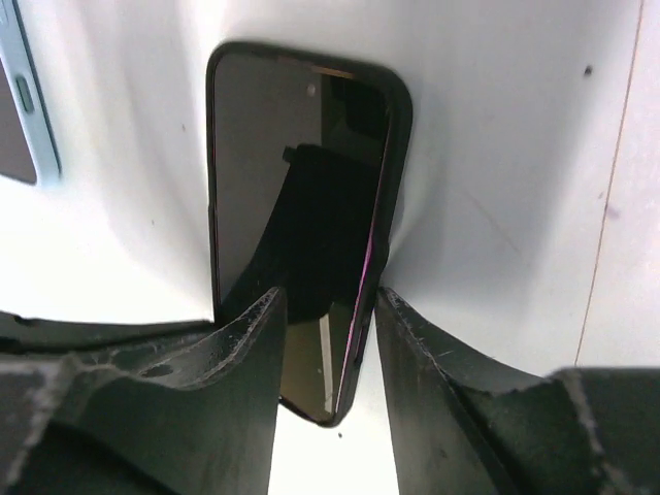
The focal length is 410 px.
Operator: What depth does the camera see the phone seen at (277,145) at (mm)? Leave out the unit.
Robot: 146
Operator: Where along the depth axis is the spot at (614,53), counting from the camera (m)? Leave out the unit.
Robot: 0.092
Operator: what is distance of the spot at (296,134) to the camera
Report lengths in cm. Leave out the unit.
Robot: 14.0
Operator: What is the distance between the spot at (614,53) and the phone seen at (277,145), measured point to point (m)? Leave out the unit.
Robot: 0.101
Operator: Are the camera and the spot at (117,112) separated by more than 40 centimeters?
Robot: No.
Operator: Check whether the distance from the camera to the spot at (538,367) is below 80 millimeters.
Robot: No.
